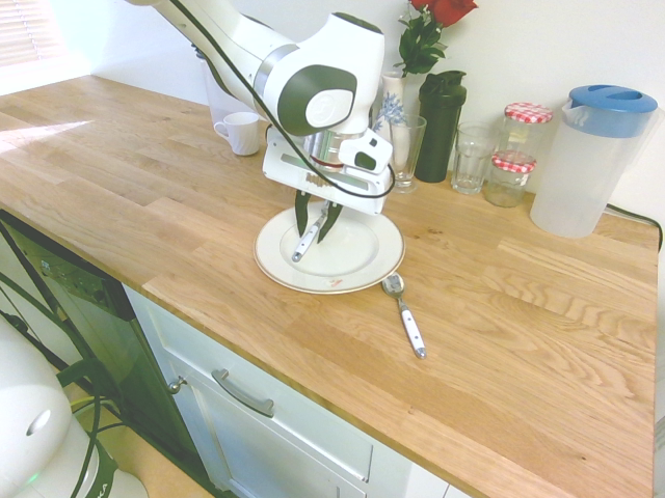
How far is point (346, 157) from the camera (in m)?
0.56
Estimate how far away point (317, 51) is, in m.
0.45
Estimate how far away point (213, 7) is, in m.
0.44
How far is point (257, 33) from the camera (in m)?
0.47
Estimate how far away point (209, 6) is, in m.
0.43
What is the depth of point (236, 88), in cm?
49.4
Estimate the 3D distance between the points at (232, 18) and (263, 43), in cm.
4.7
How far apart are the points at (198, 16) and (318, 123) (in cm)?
16.6
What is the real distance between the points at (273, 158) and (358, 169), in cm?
13.8
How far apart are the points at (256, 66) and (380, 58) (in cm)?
15.5
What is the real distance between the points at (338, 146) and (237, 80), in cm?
15.1
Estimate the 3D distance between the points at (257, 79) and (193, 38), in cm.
8.2
